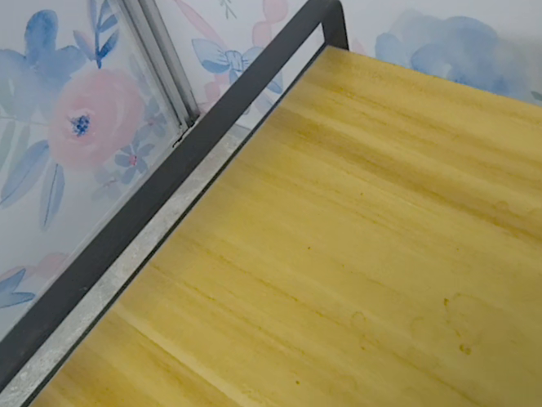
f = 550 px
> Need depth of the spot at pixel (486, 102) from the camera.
21.5 cm
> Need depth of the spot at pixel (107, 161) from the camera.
75.9 cm
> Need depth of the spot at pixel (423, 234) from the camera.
18.7 cm
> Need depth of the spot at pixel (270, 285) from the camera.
18.9 cm
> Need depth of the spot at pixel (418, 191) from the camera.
19.8 cm
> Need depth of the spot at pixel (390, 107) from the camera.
22.5 cm
